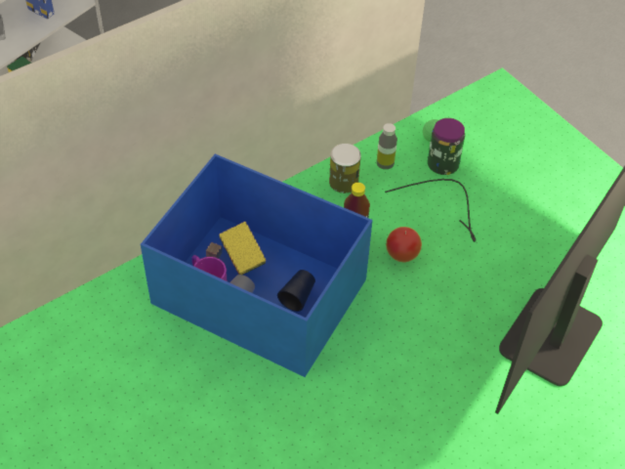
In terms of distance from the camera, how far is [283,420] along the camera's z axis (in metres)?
2.133

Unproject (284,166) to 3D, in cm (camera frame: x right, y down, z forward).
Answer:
(-8.6, -21.1, 314.9)

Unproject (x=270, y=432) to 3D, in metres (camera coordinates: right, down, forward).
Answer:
(-0.089, 0.413, 2.116)

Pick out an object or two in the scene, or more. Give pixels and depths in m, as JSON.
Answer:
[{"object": "bottle", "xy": [387, 148], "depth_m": 2.522}, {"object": "jar", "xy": [446, 146], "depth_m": 2.486}]

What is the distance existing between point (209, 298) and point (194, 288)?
3.8 centimetres

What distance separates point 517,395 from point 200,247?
0.806 metres

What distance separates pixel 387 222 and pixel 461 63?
5.537 feet

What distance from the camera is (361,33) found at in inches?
115.68

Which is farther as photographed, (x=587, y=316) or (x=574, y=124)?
(x=574, y=124)

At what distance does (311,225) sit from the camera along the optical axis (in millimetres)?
2310

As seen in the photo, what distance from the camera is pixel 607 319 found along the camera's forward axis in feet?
7.588

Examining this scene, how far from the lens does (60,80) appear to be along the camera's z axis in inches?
93.14

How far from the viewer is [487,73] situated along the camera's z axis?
3.953 meters

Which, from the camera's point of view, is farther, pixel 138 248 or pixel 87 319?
pixel 138 248

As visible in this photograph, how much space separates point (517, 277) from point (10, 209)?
4.143 feet

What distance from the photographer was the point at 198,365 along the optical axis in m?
2.212

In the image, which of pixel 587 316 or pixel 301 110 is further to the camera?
pixel 301 110

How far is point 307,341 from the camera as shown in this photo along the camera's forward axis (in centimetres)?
209.3
